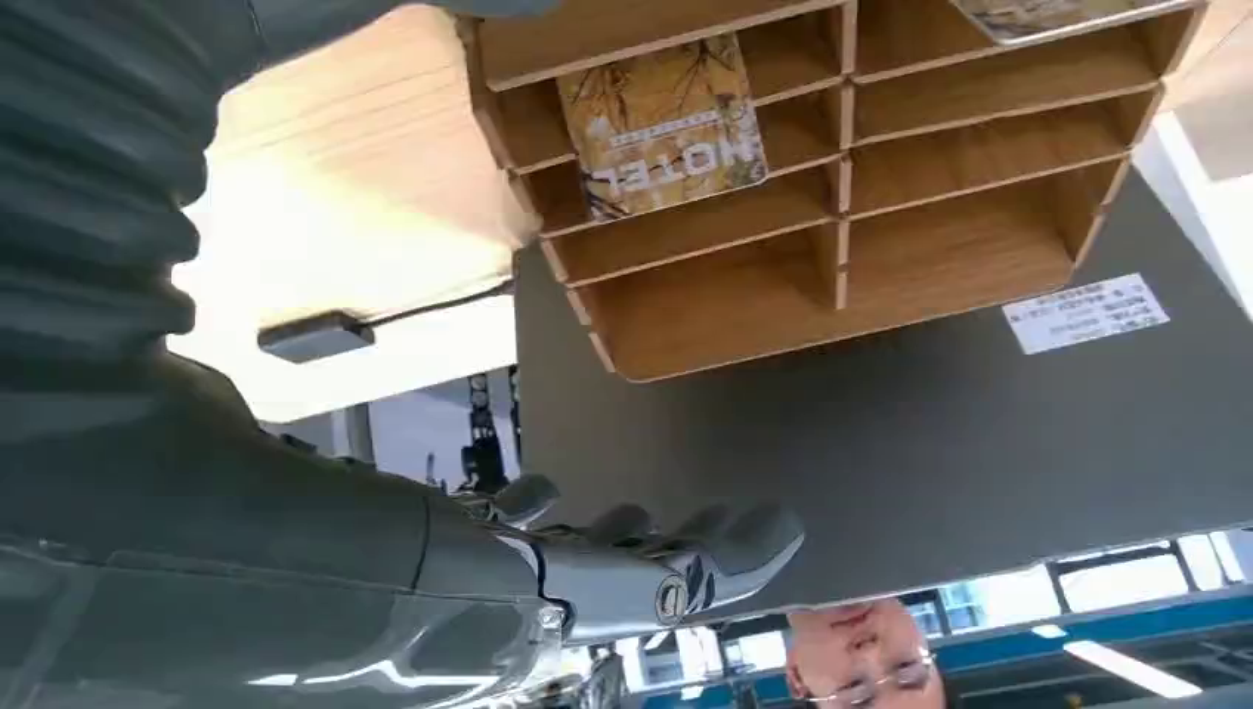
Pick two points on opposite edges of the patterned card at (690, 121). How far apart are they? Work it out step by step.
Real size ≈ 5.2 cm
Edges: (576, 150), (753, 106)
Size in pixels = √((753 - 576)² + (150 - 106)²) = 182 px
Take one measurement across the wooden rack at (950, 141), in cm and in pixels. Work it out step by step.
Real size ≈ 20.2 cm
Edges: (519, 190), (1116, 190)
Size in pixels = 1116 - 519 = 597 px
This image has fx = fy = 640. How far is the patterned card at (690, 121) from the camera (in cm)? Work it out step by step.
Distance from the camera = focal length × real size / size in pixels = 640 × 5.2 / 182 = 18.3 cm
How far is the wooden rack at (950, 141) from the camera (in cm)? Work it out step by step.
Distance from the camera = focal length × real size / size in pixels = 640 × 20.2 / 597 = 21.7 cm
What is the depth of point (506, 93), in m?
0.19
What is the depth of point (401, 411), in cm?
317.8
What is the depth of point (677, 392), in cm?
34.5
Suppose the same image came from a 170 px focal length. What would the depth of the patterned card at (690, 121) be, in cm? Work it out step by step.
Distance from the camera = focal length × real size / size in pixels = 170 × 5.2 / 182 = 4.9 cm
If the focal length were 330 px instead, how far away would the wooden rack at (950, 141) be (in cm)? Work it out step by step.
Distance from the camera = focal length × real size / size in pixels = 330 × 20.2 / 597 = 11.2 cm
